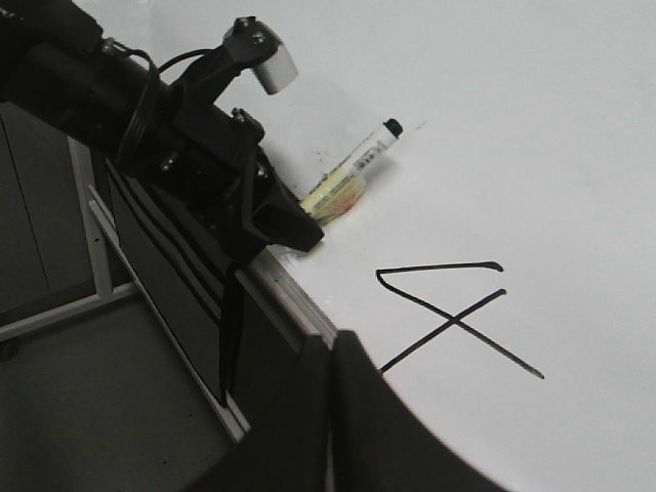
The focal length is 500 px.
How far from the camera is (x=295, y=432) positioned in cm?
7.3

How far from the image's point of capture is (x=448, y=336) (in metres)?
0.315

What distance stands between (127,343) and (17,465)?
35.3cm

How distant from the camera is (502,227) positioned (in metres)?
0.323

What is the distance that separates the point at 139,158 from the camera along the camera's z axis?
0.277 meters

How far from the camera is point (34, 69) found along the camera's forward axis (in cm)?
24.0

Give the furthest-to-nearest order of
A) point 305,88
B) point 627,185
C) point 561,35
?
point 305,88 > point 561,35 > point 627,185

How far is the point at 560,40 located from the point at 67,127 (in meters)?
0.315

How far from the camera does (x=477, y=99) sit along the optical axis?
36.2 cm

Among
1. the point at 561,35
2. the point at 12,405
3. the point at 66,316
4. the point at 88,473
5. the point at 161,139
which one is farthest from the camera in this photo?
the point at 66,316

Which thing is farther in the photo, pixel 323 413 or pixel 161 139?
pixel 161 139

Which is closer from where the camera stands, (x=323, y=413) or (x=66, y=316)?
(x=323, y=413)

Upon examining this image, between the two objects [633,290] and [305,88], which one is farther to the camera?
[305,88]

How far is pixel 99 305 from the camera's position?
1319 mm

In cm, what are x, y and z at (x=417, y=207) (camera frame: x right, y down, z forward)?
(6.0, -2.0, 35.5)

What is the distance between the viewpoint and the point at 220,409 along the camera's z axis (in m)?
0.759

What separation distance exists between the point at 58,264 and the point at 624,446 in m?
1.216

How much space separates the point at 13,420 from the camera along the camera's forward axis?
1.139 m

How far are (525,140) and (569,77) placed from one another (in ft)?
0.168

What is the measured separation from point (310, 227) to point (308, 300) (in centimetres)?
5.6

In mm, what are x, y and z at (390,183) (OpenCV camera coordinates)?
(43, -38, 371)

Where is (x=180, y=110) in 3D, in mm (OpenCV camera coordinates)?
(-83, -68, 275)

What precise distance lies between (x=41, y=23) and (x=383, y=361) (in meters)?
0.263
